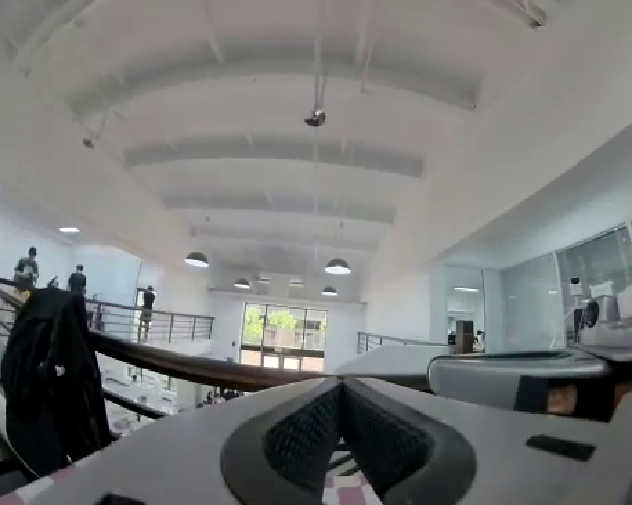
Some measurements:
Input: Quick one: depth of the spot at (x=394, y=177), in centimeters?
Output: 361.4
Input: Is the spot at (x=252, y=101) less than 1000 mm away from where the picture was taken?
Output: nope
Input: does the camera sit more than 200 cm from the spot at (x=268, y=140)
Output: yep
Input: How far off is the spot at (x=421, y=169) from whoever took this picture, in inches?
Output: 131.0
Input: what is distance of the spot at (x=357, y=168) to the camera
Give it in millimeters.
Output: 3544
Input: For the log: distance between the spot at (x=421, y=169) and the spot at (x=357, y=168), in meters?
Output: 1.123
